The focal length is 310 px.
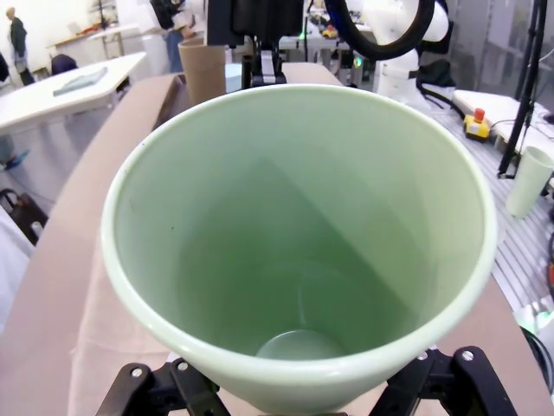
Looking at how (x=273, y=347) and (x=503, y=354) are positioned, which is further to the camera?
(x=503, y=354)

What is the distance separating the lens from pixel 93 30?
315.5cm

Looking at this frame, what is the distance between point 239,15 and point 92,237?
0.33 metres

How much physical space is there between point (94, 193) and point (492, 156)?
104.3 cm

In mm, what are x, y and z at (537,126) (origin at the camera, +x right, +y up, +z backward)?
(969, 319, -846)

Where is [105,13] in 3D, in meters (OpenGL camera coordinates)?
(-2.379, 2.754, -3.258)

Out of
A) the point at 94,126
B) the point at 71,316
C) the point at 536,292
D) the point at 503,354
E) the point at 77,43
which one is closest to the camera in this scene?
the point at 503,354

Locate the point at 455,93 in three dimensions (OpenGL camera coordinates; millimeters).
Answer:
(699, 468, -1033)

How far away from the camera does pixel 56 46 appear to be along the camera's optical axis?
3016 millimetres

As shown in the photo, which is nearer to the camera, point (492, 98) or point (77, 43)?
point (492, 98)

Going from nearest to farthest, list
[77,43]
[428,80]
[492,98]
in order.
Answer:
[492,98]
[428,80]
[77,43]

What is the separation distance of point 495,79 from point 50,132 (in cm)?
526.7

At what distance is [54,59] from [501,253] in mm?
3934

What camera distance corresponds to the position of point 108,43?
3.02 m

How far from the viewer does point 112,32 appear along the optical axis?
2611 millimetres

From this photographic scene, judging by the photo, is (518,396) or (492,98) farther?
(492,98)

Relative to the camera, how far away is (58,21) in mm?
3330

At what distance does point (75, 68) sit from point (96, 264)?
3707 millimetres

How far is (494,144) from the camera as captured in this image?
0.86 metres

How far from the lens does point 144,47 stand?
315.9cm

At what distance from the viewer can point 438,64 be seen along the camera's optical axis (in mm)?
2053

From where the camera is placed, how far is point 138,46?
3.14 metres

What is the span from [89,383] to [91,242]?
8.15 inches
